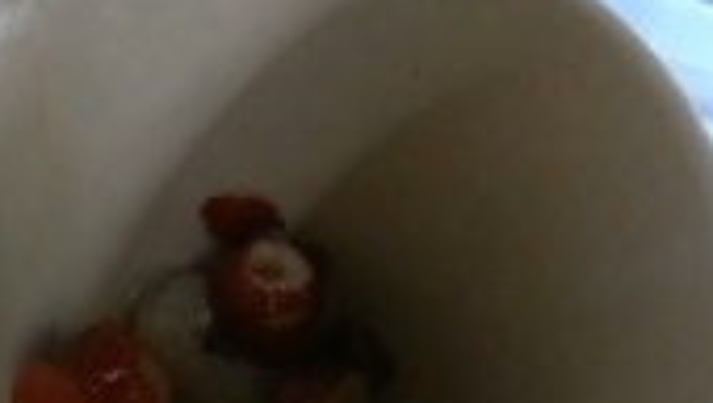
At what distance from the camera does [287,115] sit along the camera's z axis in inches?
4.90

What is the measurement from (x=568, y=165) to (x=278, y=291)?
0.039 m

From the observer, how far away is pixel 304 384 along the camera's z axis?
0.115 metres

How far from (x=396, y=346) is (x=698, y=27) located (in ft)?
4.586

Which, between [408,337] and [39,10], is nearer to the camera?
[39,10]

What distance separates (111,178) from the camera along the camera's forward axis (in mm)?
112

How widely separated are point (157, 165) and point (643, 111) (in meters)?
0.061

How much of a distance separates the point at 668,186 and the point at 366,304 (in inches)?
2.66

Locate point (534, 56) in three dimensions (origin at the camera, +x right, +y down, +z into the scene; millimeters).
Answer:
(18, -15, 98)

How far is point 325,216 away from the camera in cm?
14.1

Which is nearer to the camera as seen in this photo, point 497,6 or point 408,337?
point 497,6

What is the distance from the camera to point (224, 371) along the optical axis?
0.111 meters

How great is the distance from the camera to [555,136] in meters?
0.099

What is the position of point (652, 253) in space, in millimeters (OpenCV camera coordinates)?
(27, 5, 90)

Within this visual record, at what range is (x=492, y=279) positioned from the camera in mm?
119

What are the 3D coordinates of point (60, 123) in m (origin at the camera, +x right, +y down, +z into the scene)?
(-0.032, -0.008, 0.095)

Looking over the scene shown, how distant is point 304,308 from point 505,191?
29 millimetres

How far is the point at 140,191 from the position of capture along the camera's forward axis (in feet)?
0.390

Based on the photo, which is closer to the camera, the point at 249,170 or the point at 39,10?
the point at 39,10

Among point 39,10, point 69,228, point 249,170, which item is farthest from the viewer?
point 249,170

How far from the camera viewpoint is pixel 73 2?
0.291 ft

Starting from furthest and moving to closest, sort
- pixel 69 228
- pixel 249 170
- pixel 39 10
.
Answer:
pixel 249 170
pixel 69 228
pixel 39 10
